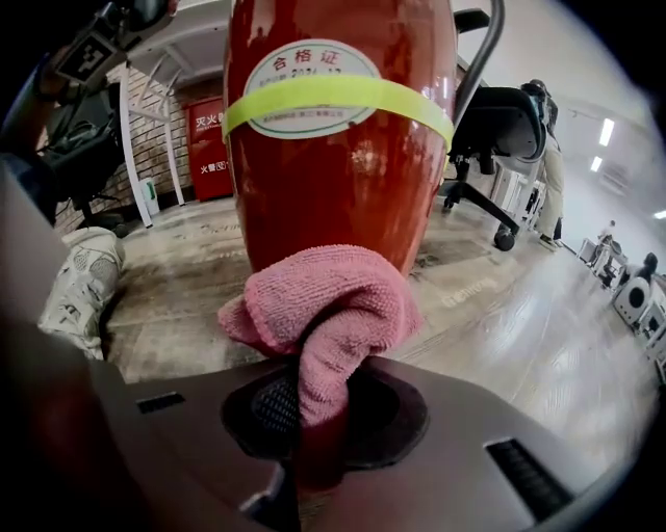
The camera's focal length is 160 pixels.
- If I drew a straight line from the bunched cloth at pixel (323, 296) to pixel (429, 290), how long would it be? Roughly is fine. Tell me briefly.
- Straight line: 16 centimetres.
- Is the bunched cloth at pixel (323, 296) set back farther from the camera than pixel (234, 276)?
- No.
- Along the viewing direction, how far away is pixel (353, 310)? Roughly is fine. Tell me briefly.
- I'd say 8 centimetres.
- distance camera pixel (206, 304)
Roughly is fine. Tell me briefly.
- Its depth is about 15 centimetres.
